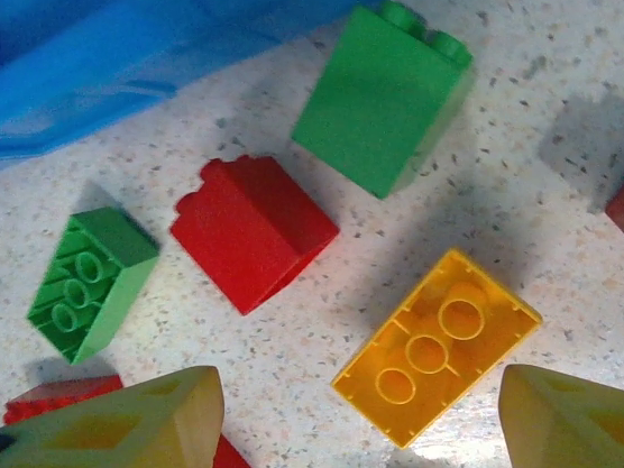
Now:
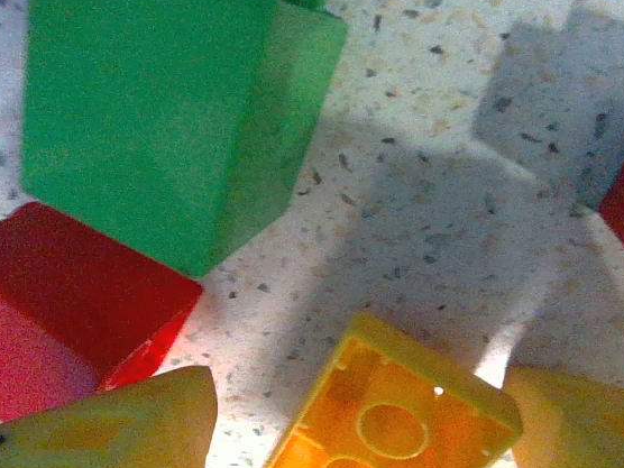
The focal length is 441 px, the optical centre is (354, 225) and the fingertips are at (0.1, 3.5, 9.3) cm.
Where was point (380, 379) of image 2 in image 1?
[458, 287]
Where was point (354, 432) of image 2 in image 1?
[435, 319]
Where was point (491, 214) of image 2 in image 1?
[539, 204]
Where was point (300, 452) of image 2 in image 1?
[390, 336]
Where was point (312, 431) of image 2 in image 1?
[404, 321]
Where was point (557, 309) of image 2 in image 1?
[571, 270]
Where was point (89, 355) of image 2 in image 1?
[292, 243]
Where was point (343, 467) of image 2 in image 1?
[422, 345]
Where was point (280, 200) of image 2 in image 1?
[408, 176]
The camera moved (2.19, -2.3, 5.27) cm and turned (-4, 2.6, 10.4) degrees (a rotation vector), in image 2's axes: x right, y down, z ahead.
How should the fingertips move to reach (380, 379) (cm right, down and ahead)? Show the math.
Same point in image 1: (458, 287)
Lens distortion: small
Without the rotation = (458, 287) rotated by (4, -2.6, -10.4) degrees = (443, 238)
Shift in y = 238 - 379 = -141 px
Pixels from centre = 238 - 225 = 13 px
Depth = (focal length * move down - pixels from centre * move ahead) / shift = (441 * (-2.3) - 13 * 5.27) / (-141) = (-1014.3 - 68.51) / (-141) = -1082.81 / (-141) = 7.7 cm
Right of the camera = (x - centre x) * depth / focal length = (380 - 354) * 7.7 / 441 = 0.5 cm
Down from the camera = (y - centre y) * depth / focal length = (379 - 225) * 7.7 / 441 = 2.7 cm
Offset = (right, down, depth) - fingertips = (0.5, 2.7, 7.7) - (0.1, 3.5, 9.3) = (0.4, -0.8, -1.6) cm
Between the fingers? maybe
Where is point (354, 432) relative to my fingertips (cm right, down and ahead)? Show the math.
Same point in image 1: (435, 319)
Lens distortion: small
Without the rotation = (435, 319) rotated by (4, -2.6, -10.4) degrees = (426, 273)
Shift in y = 273 - 432 = -159 px
Pixels from centre = 273 - 225 = 48 px
Depth = (focal length * move down - pixels from centre * move ahead) / shift = (441 * (-2.3) - 48 * 5.27) / (-159) = (-1014.3 - 252.96) / (-159) = -1267.26 / (-159) = 8.0 cm
Right of the camera = (x - centre x) * depth / focal length = (354 - 354) * 8.0 / 441 = 0.0 cm
Down from the camera = (y - centre y) * depth / focal length = (432 - 225) * 8.0 / 441 = 3.8 cm
Offset = (right, down, depth) - fingertips = (0.0, 3.8, 8.0) - (0.1, 3.5, 9.3) = (-0.1, 0.3, -1.3) cm
Between the fingers? yes
